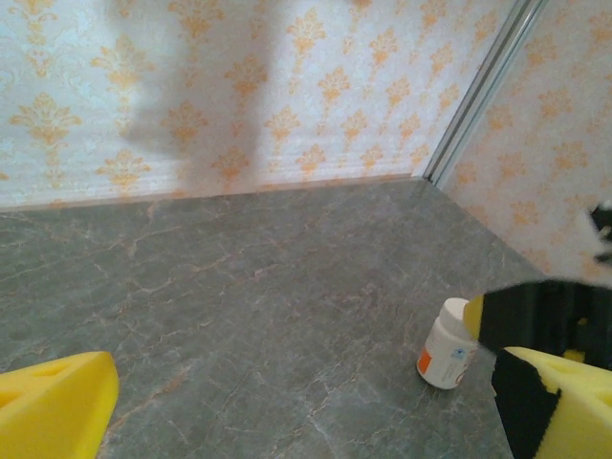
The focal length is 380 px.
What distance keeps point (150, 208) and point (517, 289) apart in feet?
1.321

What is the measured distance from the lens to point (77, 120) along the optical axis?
39.2 cm

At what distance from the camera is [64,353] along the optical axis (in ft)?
0.982

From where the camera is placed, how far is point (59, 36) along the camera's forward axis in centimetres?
34.0

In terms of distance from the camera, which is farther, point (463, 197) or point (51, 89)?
point (463, 197)

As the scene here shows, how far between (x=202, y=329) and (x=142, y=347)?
0.177ft

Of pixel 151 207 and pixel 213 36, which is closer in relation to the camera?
pixel 213 36

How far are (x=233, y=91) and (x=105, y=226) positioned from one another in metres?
0.221

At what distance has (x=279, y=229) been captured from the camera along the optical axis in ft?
1.664

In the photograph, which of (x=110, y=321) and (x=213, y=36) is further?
(x=213, y=36)

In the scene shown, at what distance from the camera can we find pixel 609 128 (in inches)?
23.00

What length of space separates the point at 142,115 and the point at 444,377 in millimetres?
422

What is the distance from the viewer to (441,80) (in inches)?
26.29

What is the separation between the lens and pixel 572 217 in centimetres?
64.2

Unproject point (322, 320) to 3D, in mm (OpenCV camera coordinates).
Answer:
(23, 97, 404)

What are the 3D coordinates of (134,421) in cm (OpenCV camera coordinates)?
(-12.4, 14.1, 27.6)

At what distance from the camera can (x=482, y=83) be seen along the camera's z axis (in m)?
0.709

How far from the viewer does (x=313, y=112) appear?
21.94 inches

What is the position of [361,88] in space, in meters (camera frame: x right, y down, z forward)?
(0.094, -0.219, 0.579)

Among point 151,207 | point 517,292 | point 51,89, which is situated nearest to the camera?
point 517,292

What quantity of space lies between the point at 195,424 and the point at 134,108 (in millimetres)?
328

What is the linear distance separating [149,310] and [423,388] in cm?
27.7

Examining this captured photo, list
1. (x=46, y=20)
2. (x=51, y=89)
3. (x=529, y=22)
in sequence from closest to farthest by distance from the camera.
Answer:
1. (x=46, y=20)
2. (x=51, y=89)
3. (x=529, y=22)
